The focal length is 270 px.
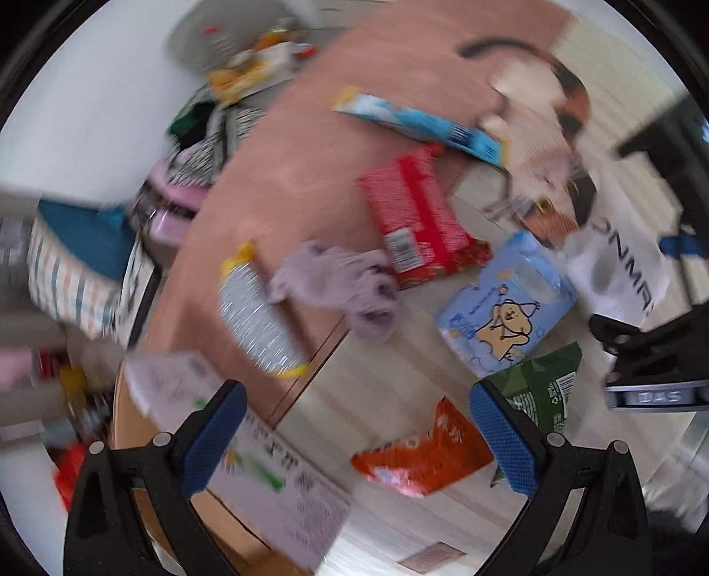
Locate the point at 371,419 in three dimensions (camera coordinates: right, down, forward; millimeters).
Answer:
(16, 116, 255)

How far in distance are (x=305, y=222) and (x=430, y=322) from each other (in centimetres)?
15.9

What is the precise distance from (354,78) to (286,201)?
184 millimetres

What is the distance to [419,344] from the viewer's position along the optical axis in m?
0.24

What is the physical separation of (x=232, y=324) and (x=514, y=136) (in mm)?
363

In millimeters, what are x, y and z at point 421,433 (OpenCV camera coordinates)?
(64, 128, 239)

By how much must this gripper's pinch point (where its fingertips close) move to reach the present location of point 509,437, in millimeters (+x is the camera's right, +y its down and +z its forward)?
(56, 14, -52)

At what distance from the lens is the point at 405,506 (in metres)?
0.24

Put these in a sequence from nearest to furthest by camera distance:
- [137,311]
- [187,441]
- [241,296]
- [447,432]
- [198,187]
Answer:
[187,441], [447,432], [241,296], [198,187], [137,311]

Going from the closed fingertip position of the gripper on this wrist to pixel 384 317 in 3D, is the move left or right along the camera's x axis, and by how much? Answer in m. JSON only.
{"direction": "right", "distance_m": 0.026}

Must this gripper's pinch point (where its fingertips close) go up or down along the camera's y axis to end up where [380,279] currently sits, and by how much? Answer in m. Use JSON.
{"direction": "up", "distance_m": 0.055}

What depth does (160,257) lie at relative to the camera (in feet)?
2.91

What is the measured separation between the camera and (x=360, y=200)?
254mm

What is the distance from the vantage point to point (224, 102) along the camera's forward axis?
644 millimetres

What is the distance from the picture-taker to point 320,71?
26.7 centimetres

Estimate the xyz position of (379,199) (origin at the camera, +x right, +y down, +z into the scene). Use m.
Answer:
(0.022, -0.096, 0.240)

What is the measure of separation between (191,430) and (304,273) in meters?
0.18

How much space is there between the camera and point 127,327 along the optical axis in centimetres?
87.9

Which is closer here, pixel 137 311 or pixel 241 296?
pixel 241 296

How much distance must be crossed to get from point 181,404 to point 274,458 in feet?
0.40

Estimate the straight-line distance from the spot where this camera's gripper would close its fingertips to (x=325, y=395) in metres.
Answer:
0.15

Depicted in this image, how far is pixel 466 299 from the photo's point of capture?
205 millimetres

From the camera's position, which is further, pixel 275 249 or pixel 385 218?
pixel 275 249

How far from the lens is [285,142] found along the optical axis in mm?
280

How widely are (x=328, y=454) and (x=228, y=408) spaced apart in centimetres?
21.3

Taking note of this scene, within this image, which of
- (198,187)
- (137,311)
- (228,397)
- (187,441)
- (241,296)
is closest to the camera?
(187,441)
